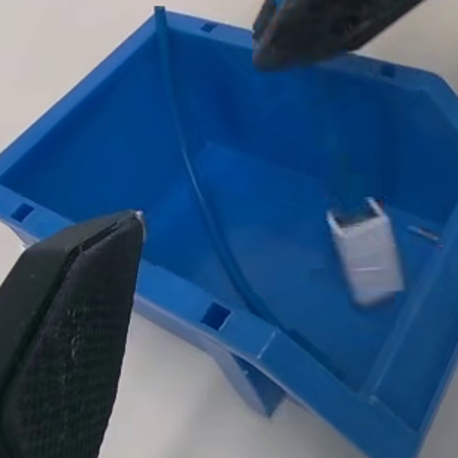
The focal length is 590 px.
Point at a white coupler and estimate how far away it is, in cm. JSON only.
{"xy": [363, 254], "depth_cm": 22.0}
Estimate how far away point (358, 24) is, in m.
0.177
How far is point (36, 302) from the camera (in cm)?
6.8
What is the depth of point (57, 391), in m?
0.067
